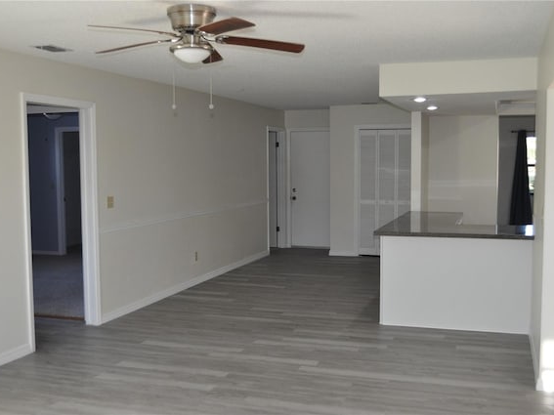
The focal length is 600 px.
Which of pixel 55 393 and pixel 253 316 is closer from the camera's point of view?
pixel 55 393

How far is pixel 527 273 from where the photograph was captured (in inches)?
192

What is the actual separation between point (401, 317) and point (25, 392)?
305 cm

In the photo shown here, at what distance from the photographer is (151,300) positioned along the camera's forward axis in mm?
6108

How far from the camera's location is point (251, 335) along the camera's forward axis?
495cm

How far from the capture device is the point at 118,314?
559 cm

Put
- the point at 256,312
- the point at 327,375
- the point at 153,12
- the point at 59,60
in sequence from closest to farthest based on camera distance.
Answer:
the point at 153,12
the point at 327,375
the point at 59,60
the point at 256,312

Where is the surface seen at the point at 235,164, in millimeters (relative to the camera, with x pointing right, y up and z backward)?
(-554, 581, -8077)

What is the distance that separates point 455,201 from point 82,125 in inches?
196

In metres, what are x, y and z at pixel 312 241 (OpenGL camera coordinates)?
(0.58, -0.56, -9.78)

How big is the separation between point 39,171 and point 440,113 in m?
6.20

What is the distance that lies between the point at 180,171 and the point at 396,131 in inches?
138

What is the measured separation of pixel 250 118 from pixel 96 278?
3893 mm

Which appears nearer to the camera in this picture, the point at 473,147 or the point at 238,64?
the point at 238,64

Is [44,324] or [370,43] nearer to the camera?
[370,43]

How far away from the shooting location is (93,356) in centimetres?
446

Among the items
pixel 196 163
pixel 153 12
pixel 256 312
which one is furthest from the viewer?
pixel 196 163

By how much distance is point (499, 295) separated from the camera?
16.3 ft

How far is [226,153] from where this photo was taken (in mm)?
7773

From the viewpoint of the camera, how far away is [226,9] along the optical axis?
3.23 m

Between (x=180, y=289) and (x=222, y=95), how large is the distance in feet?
7.95

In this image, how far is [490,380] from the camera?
388 cm

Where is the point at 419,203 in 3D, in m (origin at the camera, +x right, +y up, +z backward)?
(1.61, 0.04, -6.74)
